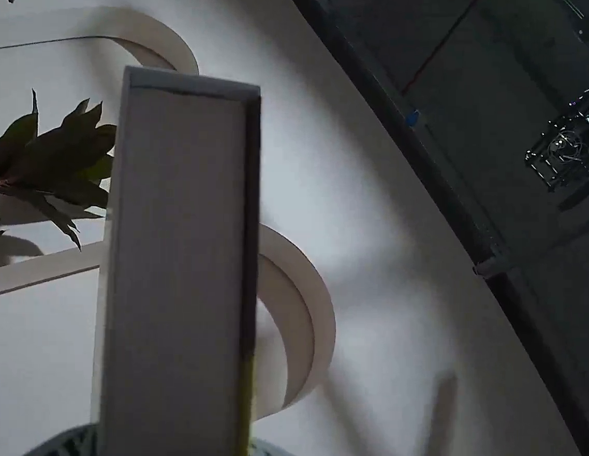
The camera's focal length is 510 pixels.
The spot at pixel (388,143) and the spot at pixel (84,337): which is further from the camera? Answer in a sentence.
Seen from the camera, of the spot at pixel (388,143) and the spot at pixel (84,337) the further one is the spot at pixel (388,143).

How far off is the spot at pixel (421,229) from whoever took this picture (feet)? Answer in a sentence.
The scene depth at the spot at pixel (421,229) is 8.0 ft.

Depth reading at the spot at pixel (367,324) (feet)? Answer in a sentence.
The distance from the camera to the spot at pixel (367,324) comes out to 6.6 ft.

